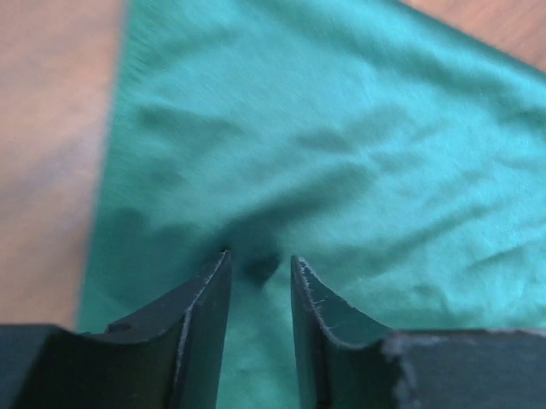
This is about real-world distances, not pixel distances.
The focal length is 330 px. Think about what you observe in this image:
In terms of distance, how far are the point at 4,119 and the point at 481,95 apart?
21.4 centimetres

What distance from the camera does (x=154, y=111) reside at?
132 millimetres

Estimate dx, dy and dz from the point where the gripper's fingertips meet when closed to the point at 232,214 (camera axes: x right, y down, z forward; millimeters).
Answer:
(-13, -21, 3)

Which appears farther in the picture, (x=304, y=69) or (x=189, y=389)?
(x=304, y=69)

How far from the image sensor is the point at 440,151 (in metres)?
0.17

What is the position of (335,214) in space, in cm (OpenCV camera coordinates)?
(2.8, 0.3, 16.5)

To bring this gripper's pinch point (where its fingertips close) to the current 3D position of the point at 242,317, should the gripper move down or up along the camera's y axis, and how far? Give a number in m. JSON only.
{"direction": "down", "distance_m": 0.030}

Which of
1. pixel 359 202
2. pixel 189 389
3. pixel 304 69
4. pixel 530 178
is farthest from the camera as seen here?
pixel 530 178

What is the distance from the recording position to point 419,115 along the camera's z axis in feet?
0.54

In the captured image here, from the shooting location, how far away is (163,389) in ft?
0.18

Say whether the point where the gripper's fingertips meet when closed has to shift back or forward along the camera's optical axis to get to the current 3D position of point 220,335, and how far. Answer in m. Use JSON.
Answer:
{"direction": "back", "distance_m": 0.033}

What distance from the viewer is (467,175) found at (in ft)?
0.59

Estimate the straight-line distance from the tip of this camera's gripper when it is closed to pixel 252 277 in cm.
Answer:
1.6

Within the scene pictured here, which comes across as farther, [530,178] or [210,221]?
[530,178]

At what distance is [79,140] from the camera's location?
5.01 inches

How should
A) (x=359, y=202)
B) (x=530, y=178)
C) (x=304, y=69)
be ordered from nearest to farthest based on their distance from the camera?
(x=304, y=69)
(x=359, y=202)
(x=530, y=178)

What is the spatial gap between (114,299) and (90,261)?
0.82 inches

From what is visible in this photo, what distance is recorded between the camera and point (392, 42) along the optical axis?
0.15 metres

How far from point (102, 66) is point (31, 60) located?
23 mm

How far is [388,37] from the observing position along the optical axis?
151 millimetres

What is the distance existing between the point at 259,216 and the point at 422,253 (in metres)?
0.10

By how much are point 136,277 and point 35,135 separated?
6.9 cm

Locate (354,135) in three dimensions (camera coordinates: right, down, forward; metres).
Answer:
(0.036, -0.034, 0.158)

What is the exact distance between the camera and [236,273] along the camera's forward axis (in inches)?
6.22

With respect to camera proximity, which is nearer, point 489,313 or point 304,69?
point 304,69

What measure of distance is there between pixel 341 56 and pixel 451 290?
0.486 feet

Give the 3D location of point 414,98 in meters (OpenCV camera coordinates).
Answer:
(0.066, -0.053, 0.162)
